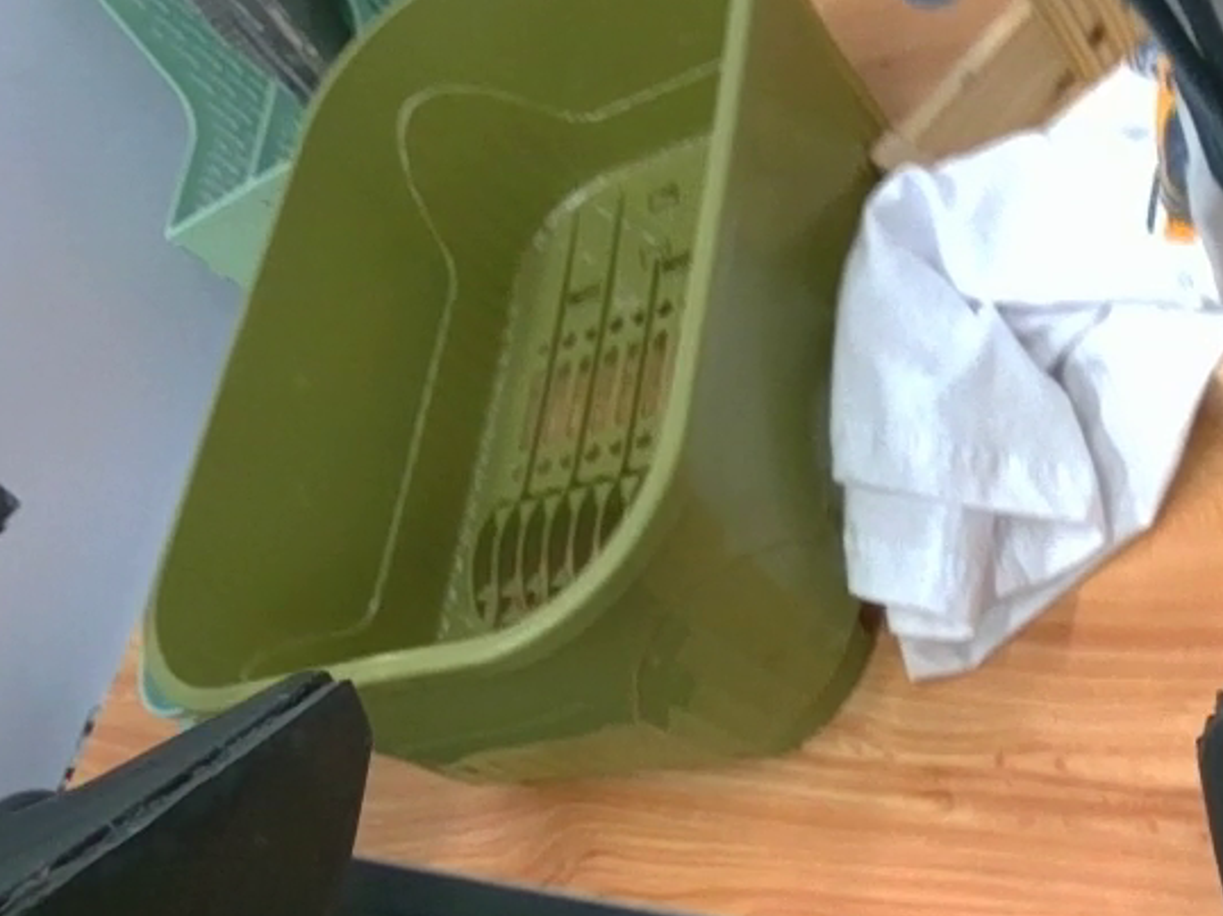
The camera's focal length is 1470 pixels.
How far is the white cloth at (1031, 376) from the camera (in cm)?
55.5
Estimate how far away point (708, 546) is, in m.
0.496
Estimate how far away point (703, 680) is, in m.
0.532
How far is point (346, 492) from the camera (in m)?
0.700
